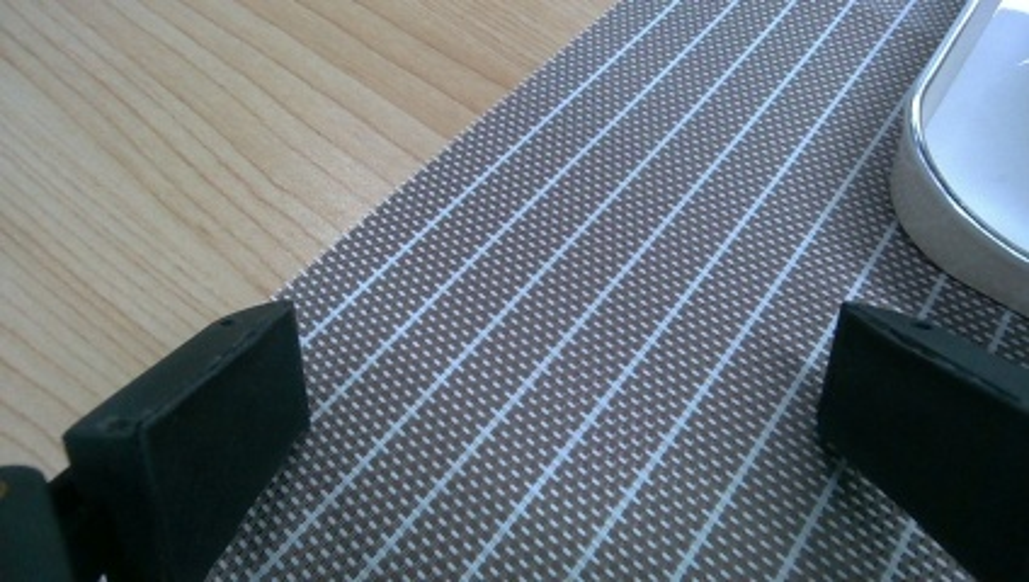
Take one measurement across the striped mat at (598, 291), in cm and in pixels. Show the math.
Actual size ≈ 14.0 cm
Edge pixels: (282, 291), (974, 291)
Size in the image = 974 - 282 = 692 px
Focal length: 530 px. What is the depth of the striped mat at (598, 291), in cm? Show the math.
Depth = focal length * actual size / size in the image = 530 * 14.0 / 692 = 10.7 cm
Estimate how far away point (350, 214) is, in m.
0.12
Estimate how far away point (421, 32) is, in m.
0.14
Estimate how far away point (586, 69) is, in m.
0.14
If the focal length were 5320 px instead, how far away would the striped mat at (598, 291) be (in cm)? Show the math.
Depth = focal length * actual size / size in the image = 5320 * 14.0 / 692 = 107.6 cm
